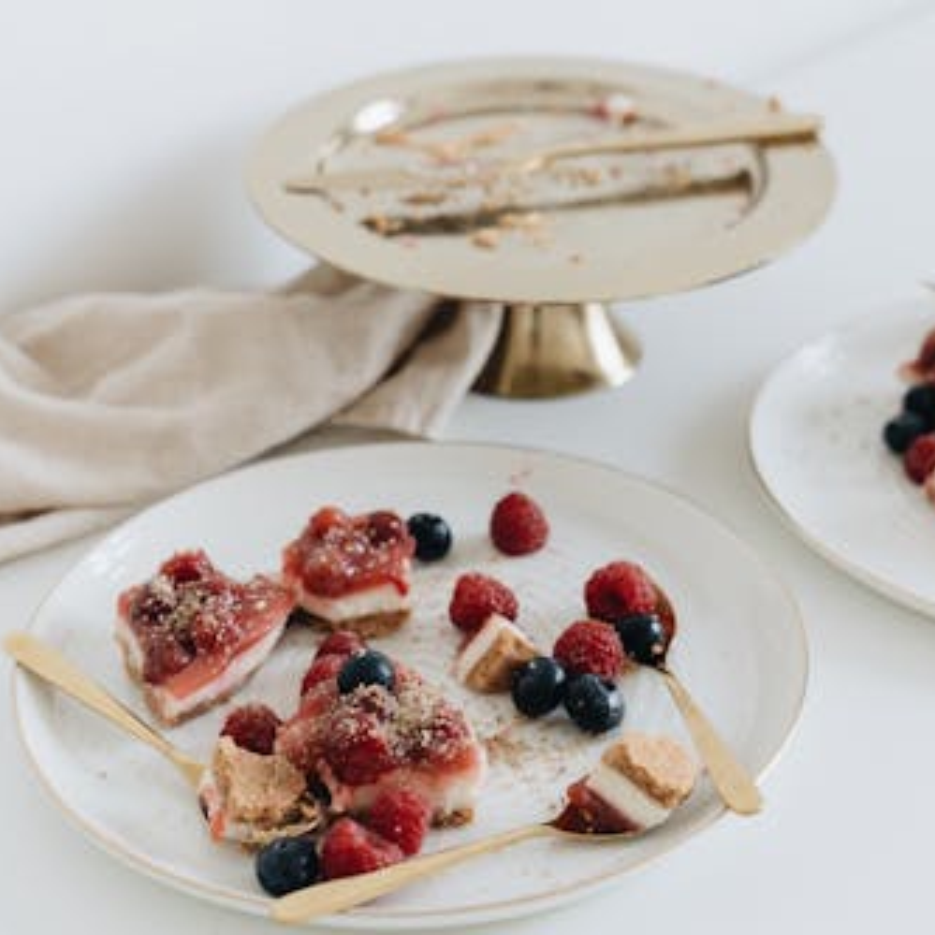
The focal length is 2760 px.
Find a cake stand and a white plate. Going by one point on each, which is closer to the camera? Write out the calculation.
Cake stand: at (534, 217), depth ≈ 107.0 cm
White plate: at (548, 602), depth ≈ 96.9 cm
Compare the depths: 96.9 < 107.0
Closer to the camera: white plate
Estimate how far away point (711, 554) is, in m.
0.98
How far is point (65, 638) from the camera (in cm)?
93.8
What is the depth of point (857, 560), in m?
0.98
